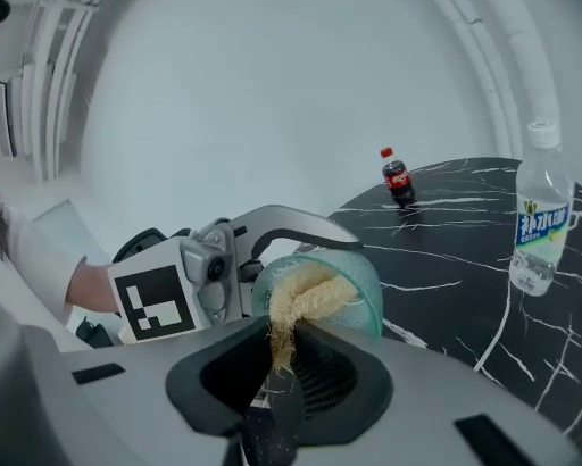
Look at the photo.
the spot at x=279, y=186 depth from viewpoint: 89 cm
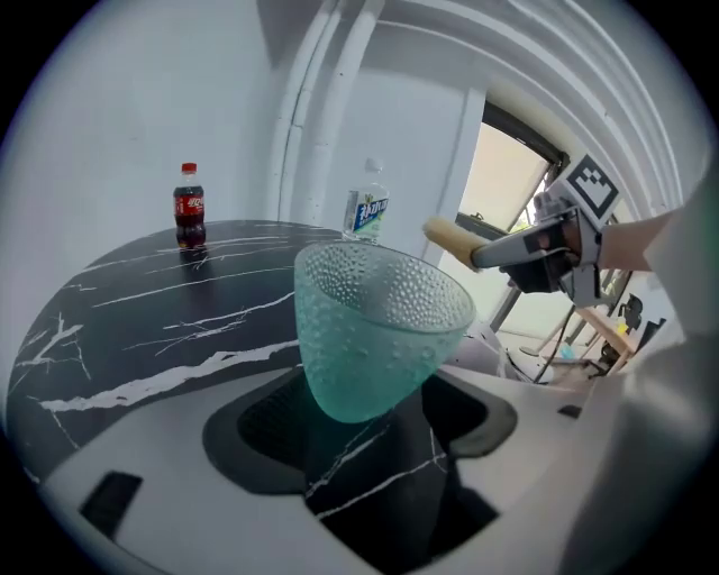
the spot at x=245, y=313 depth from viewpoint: 15 cm
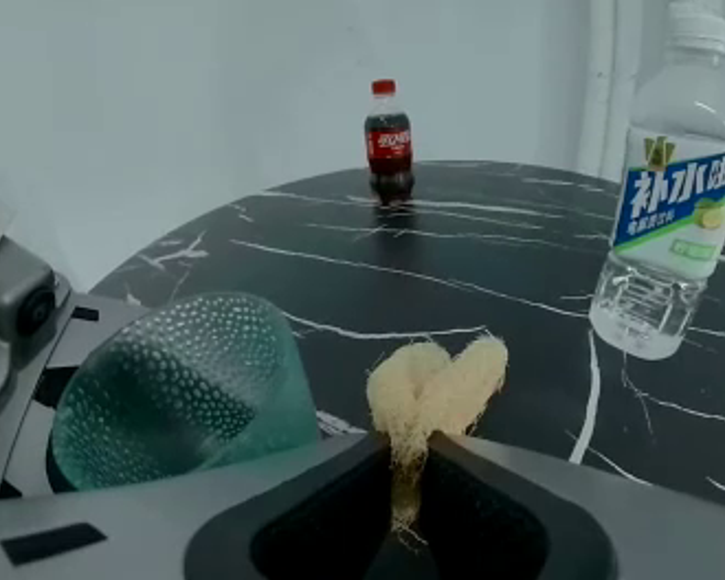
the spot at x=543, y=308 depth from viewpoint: 23 cm
